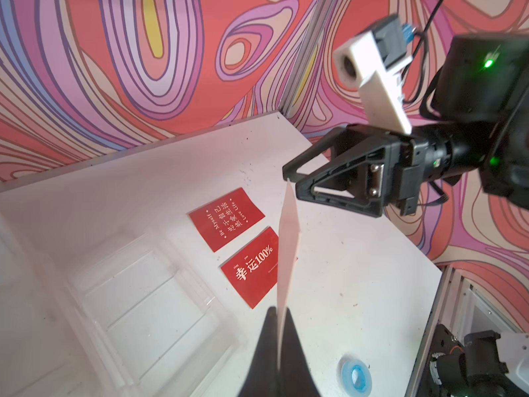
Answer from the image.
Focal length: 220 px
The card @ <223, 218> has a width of 9.4 cm.
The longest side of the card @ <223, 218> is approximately 13.9 cm.
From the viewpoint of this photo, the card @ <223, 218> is 49.1 cm away.
